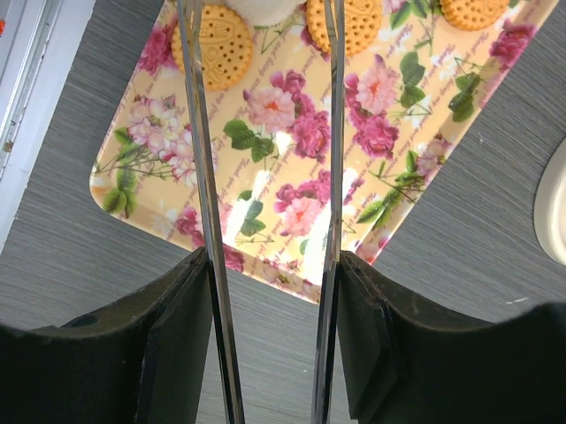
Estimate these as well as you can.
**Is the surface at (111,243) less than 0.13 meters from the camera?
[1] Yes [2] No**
2

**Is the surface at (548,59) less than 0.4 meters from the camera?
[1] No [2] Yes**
2

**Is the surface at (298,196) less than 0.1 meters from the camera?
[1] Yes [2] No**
2

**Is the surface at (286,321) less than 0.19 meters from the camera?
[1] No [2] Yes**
1

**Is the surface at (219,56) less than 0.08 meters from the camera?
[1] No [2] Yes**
1

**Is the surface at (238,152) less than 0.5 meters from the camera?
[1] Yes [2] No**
1

